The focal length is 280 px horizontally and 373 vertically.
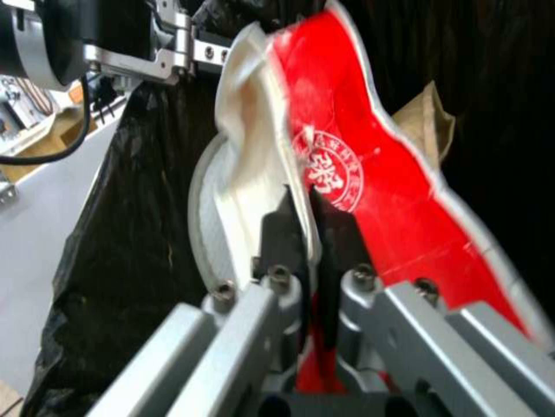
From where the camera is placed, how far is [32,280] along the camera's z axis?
1.766ft

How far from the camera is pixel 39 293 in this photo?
1.801ft

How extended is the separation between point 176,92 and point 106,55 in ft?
0.162

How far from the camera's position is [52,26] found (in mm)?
144

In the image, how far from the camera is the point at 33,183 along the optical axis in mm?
503

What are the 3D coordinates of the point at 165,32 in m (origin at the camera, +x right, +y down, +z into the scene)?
(-0.065, -0.075, 0.160)

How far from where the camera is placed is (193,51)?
0.172m

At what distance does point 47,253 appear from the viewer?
0.538 metres

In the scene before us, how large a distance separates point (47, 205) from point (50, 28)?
493mm

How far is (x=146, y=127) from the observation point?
7.28 inches

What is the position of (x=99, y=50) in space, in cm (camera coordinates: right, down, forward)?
(-9.0, -5.8, 14.0)

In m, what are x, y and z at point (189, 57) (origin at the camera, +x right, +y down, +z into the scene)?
(-0.054, -0.068, 0.169)

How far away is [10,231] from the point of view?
50.6 cm

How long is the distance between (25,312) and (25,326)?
2.4 centimetres

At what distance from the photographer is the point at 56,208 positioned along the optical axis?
1.723ft
